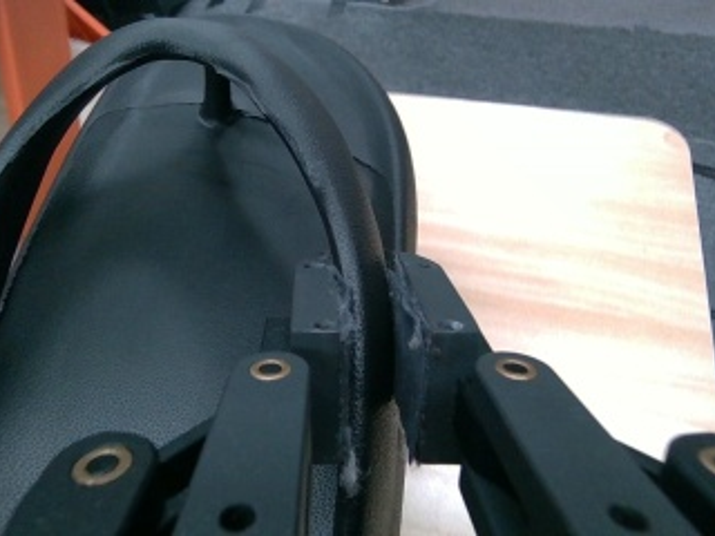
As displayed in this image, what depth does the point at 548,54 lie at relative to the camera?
130.7 centimetres

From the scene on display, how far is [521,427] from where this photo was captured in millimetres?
62

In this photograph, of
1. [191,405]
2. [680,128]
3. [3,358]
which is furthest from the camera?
[680,128]

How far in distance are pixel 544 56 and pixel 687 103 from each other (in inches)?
13.81

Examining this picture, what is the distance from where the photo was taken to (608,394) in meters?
0.238

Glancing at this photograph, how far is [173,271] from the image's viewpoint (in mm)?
155

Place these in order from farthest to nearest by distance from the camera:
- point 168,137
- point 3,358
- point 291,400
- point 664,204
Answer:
1. point 664,204
2. point 168,137
3. point 3,358
4. point 291,400

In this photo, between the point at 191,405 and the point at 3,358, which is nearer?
the point at 191,405

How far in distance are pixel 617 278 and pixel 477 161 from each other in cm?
10.7

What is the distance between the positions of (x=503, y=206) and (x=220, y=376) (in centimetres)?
21.8

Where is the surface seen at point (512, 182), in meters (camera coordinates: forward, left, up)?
(0.304, -0.095, 0.053)

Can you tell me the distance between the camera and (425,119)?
335mm

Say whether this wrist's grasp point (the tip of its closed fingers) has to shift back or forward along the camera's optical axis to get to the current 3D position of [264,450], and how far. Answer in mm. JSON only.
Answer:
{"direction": "back", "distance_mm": 56}

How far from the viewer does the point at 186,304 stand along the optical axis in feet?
0.479

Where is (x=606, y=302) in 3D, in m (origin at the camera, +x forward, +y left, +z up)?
(0.262, -0.130, -0.018)

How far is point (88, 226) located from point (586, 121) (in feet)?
0.987

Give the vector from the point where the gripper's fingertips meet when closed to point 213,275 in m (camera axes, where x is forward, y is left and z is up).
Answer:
(0.039, 0.047, 0.006)

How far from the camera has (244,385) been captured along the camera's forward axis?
0.223ft

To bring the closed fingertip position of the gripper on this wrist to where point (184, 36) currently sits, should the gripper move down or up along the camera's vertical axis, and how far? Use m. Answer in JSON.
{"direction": "up", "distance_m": 0.068}

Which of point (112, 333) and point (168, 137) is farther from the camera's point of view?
point (168, 137)

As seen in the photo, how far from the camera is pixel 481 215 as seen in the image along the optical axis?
294 mm

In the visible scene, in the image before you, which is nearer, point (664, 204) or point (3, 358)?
point (3, 358)

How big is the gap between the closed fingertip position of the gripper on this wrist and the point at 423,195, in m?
0.205

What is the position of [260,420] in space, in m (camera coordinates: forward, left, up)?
(0.062, 0.013, -0.020)

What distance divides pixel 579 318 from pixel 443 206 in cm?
9.8

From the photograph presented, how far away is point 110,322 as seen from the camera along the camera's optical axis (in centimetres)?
14.7

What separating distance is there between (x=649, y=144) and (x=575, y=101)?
1027 millimetres
